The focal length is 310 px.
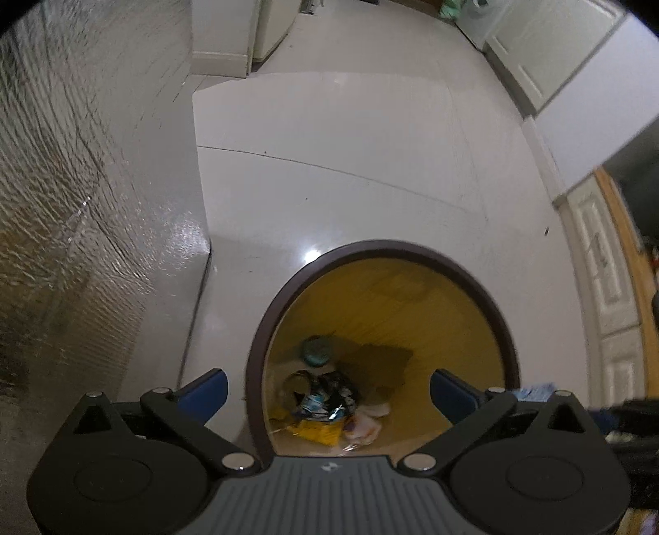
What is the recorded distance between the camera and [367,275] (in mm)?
284

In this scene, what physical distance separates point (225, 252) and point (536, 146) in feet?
3.912

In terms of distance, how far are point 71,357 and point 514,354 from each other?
0.335 m

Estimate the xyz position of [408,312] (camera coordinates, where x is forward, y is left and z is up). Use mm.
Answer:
(341, -91, -13)

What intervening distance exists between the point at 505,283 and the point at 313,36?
1055 mm

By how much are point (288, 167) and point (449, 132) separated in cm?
54.3

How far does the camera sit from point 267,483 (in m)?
0.052

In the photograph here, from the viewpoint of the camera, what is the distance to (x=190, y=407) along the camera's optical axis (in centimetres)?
10.2

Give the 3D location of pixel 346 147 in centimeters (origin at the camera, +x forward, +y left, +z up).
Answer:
(63.2, -4.0, 34.4)

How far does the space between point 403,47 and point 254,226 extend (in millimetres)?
1144

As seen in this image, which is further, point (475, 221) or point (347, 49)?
point (347, 49)

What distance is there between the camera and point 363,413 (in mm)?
434

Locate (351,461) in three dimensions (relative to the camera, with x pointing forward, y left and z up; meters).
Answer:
(0.060, -0.005, -0.035)

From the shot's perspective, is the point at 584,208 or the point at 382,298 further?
the point at 584,208

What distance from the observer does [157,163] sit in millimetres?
168

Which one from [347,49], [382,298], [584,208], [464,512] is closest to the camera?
[464,512]

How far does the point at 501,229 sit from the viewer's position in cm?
68.8

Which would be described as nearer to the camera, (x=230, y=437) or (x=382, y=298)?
(x=382, y=298)

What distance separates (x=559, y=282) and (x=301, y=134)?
79.6cm

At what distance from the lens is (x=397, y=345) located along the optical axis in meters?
0.397

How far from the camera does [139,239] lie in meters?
0.168

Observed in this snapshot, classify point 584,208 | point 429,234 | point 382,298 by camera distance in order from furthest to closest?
point 584,208 > point 429,234 > point 382,298

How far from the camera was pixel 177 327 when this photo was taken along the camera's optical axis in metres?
0.325
